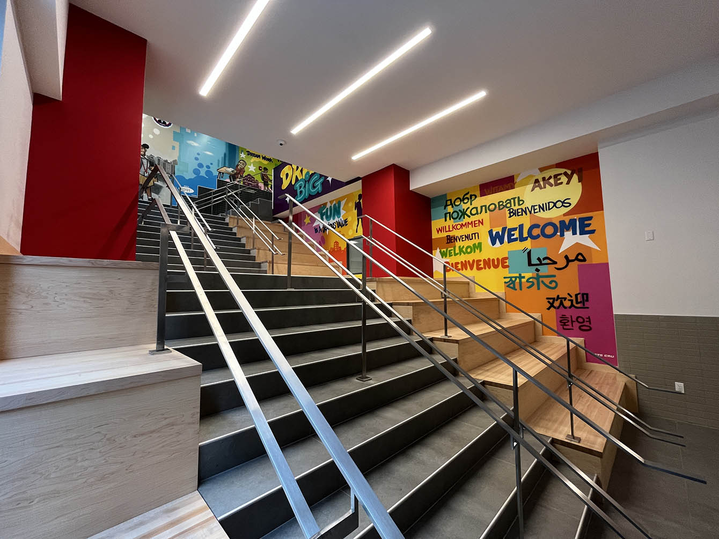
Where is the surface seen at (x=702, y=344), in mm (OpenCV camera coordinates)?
(3511, 770, 3037)

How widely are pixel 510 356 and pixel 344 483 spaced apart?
2647 mm

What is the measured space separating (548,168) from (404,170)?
7.27 ft

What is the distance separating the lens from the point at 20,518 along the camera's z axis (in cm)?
77

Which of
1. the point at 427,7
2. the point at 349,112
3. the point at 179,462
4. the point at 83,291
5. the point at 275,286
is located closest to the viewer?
the point at 179,462

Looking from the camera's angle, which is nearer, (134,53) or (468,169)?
(134,53)

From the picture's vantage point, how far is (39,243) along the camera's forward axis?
213 cm

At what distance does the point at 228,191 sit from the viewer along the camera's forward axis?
22.3 ft

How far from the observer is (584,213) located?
13.0 feet

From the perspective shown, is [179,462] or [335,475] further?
[335,475]

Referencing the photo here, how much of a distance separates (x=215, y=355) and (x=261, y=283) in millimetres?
1251

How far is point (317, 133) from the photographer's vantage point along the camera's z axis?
4250mm

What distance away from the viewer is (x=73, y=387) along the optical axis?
83 centimetres

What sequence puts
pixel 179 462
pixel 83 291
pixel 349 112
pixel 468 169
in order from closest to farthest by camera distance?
pixel 179 462 → pixel 83 291 → pixel 349 112 → pixel 468 169

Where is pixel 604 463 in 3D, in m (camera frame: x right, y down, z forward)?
(1.85, 1.46, 2.24)

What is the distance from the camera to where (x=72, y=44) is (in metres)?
2.35

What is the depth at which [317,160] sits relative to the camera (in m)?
5.16

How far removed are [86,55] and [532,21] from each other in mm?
3667

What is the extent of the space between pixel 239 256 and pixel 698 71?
583cm

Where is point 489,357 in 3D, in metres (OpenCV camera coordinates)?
(1.37, 0.94, 3.14)

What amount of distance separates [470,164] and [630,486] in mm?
4007

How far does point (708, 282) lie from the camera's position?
3.04 meters

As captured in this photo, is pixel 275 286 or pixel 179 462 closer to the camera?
pixel 179 462
